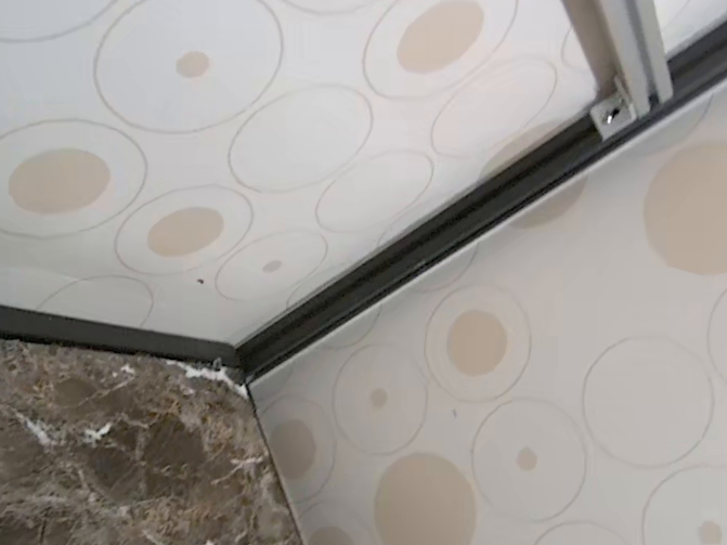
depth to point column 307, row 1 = 418 mm
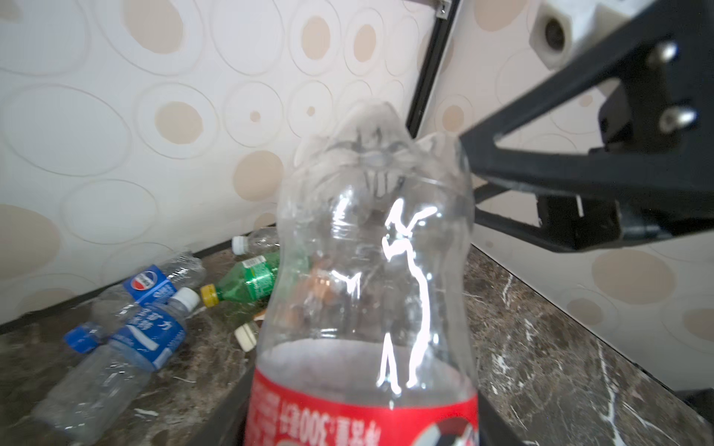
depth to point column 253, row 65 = 381 mm
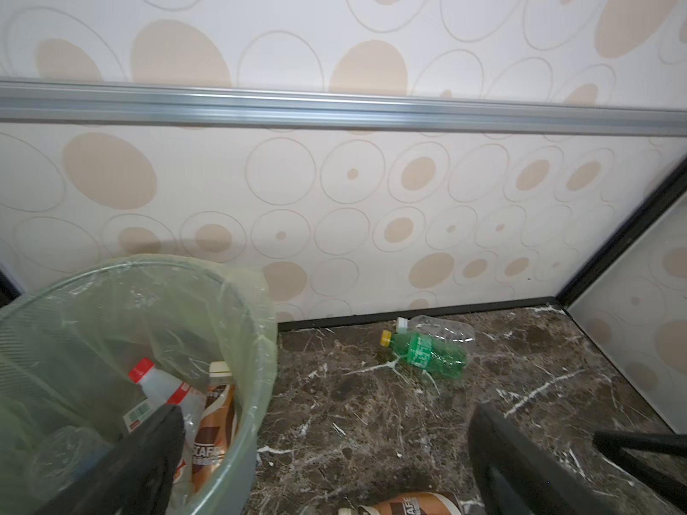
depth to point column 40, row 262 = 419 mm
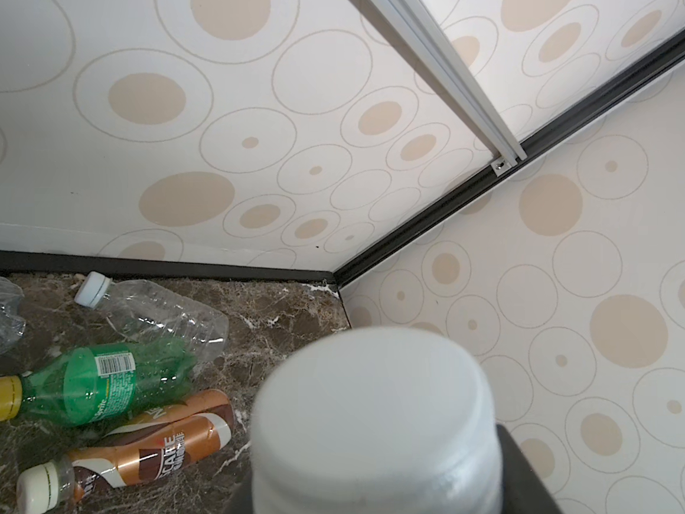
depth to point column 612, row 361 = 594 mm
